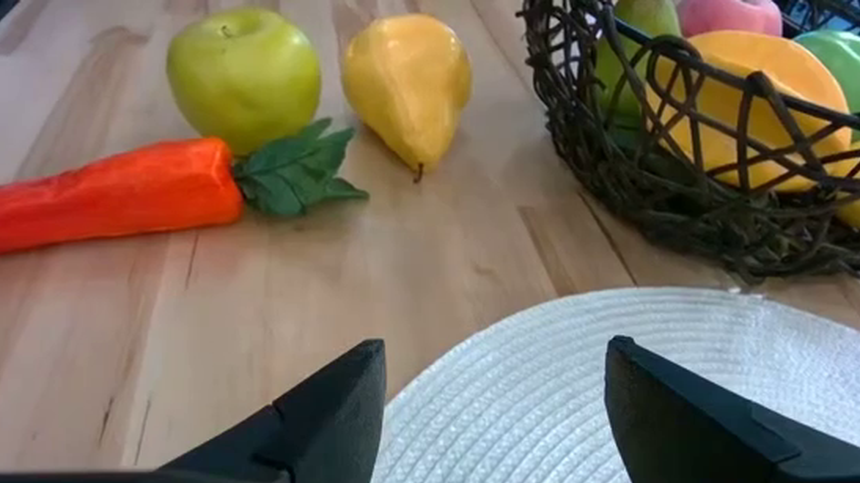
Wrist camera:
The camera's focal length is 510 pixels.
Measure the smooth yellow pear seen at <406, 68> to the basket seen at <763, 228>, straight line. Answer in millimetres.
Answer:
About 206 millimetres.
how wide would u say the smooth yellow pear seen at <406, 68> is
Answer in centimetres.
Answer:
About 7.3 centimetres.
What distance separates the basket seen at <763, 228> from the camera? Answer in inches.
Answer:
About 9.9 inches.
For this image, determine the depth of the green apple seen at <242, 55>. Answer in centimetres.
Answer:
About 25.0 centimetres.
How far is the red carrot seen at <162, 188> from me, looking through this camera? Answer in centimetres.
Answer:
About 22.0 centimetres.
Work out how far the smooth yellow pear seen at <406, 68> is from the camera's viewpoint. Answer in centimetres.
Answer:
About 28.4 centimetres.
